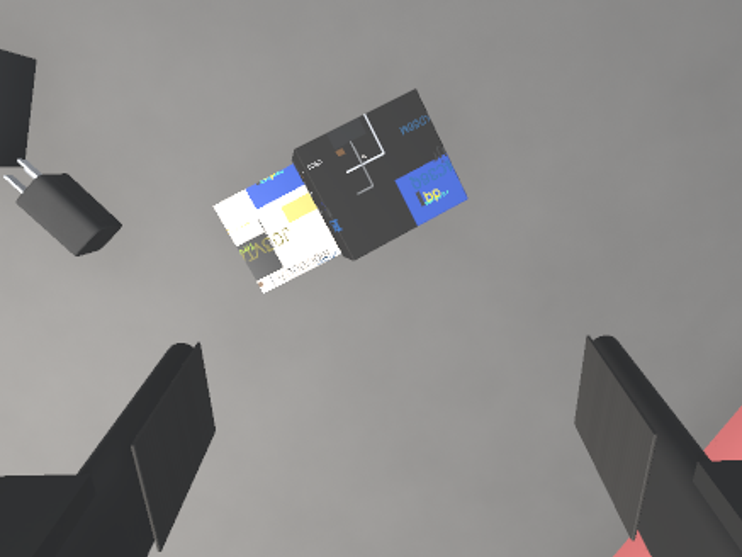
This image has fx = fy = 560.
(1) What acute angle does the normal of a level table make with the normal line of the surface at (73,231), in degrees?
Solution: 0 degrees
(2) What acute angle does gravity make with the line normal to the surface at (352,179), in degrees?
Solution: 14 degrees
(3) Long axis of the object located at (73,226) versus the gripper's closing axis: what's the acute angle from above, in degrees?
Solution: 47 degrees
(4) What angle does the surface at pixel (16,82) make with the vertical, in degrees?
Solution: 0 degrees
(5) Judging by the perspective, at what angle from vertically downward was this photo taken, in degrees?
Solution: 12 degrees
